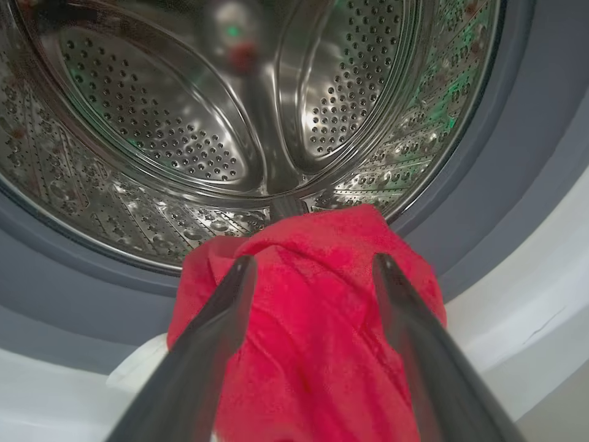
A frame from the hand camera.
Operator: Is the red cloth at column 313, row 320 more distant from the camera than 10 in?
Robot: no
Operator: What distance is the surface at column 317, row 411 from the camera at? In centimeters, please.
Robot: roughly 14.0 cm
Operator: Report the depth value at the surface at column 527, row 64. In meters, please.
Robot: roughly 0.132 m
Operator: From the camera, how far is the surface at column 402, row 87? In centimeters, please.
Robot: roughly 42.8 cm
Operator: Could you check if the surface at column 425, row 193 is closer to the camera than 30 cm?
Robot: yes
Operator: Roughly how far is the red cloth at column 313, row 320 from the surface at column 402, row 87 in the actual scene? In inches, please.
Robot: roughly 15.7 in
